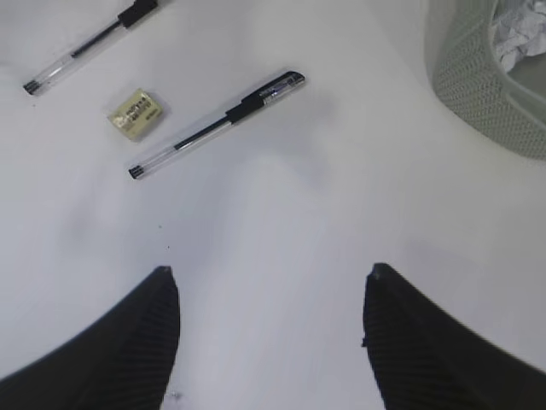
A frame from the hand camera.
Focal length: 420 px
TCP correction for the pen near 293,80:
Right 2.2 cm / up 1.5 cm
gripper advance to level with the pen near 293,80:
23.1 cm
